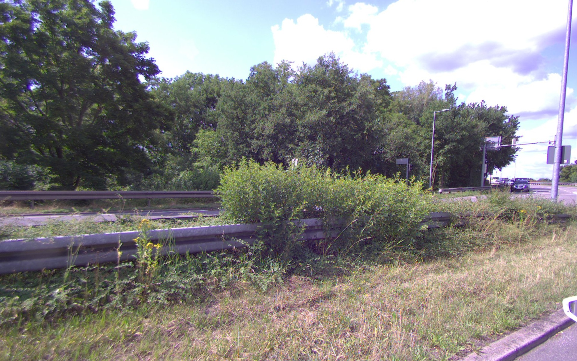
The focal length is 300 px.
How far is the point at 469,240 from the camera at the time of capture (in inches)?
226

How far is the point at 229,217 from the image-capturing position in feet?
13.0

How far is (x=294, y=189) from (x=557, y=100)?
10.9 m

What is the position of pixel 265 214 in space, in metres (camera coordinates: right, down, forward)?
(-0.33, 0.38, 3.76)

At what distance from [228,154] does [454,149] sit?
28.6 m

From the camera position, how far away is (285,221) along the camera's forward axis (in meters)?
3.87

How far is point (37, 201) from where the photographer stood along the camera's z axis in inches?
452

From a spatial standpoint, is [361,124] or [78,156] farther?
[361,124]

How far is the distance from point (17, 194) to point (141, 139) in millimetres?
6211

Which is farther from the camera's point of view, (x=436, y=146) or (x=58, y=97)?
(x=436, y=146)

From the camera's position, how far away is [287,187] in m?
4.16

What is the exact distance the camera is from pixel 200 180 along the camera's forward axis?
55.0 feet

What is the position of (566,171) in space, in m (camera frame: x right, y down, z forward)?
(74.06, -3.03, 79.39)

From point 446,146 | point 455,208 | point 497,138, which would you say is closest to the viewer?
point 455,208

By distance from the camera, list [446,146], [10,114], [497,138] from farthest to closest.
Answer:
[497,138], [446,146], [10,114]

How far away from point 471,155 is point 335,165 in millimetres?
27806

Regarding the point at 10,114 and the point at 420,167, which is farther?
the point at 420,167

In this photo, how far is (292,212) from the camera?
3.86 metres

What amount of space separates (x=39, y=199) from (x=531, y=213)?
1813 centimetres

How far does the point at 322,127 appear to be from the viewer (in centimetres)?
2287

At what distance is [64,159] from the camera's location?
44.6 ft

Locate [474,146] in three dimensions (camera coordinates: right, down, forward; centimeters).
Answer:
(2548, -477, 4106)

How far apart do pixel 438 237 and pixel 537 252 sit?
1944 millimetres
